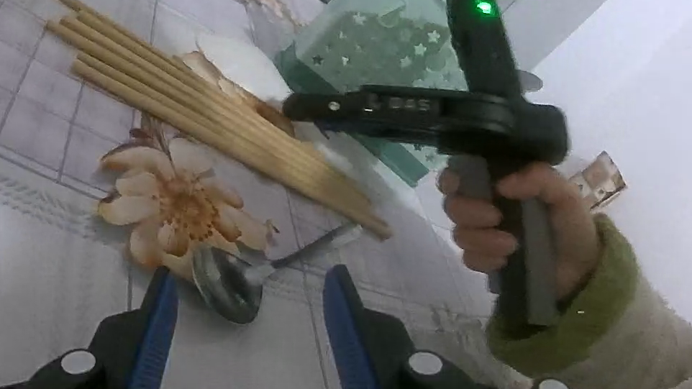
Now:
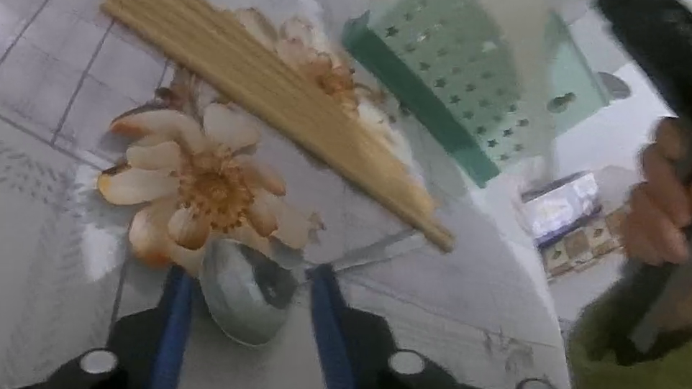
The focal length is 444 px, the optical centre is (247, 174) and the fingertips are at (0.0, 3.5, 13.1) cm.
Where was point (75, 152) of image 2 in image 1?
[76, 186]
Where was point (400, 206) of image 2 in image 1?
[340, 206]
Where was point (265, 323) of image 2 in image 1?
[245, 309]
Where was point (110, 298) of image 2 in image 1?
[123, 298]
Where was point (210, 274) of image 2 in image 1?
[196, 268]
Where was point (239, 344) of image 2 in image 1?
[229, 324]
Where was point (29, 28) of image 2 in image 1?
[22, 85]
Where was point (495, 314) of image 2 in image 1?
[438, 292]
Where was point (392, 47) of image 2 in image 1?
[319, 73]
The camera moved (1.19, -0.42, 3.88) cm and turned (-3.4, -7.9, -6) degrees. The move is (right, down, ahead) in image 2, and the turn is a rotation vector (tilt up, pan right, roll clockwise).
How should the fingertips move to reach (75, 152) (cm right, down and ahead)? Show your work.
Match in image 1: (76, 186)
Lens distortion: small
Corrected for the turn = (76, 186) rotated by (3.4, 7.9, 6) degrees = (144, 146)
Shift in x = 144 − 75 = 69 px
Pixels from centre = 144 − 247 = -103 px
Depth = (focal length × move right − pixels from centre × move ahead) / shift = (444 × 1.19 − (-103) × 3.88) / 69 = (528.36 − (-399.64)) / 69 = 928 / 69 = 13.4 cm
Right of the camera ≈ -5.5 cm
Down from the camera ≈ -0.7 cm
From the fingertips = (right, down, depth) − fingertips = (-5.5, -0.7, 13.4) − (0.0, 3.5, 13.1) = (-5.5, -4.2, 0.3) cm
Between the fingers? no
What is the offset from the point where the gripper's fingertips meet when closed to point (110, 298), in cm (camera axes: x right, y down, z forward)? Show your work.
Match in image 1: (123, 298)
Lens distortion: small
Corrected for the turn = (123, 298) rotated by (3.4, 7.9, 6) degrees = (178, 257)
Shift in x = 178 − 110 = 68 px
Pixels from centre = 178 − 247 = -69 px
Depth = (focal length × move right − pixels from centre × move ahead) / shift = (444 × 1.19 − (-69) × 3.88) / 68 = (528.36 − (-267.72)) / 68 = 796.08 / 68 = 11.7 cm
Right of the camera ≈ -3.9 cm
Down from the camera ≈ 3.5 cm
From the fingertips = (right, down, depth) − fingertips = (-3.9, 3.5, 11.7) − (0.0, 3.5, 13.1) = (-3.9, 0.0, -1.4) cm
Between the fingers? maybe
